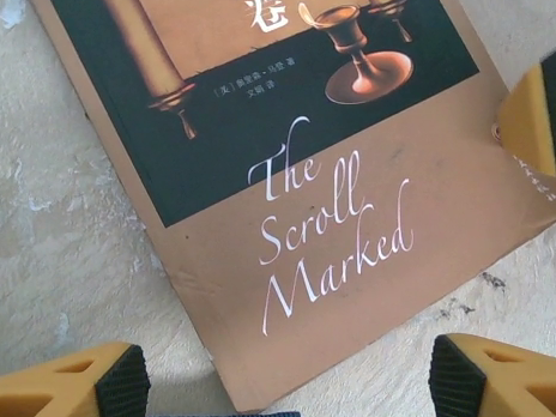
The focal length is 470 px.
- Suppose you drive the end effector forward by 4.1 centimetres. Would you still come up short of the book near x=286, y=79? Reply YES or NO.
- YES.
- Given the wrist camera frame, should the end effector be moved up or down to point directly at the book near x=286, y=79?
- Up.
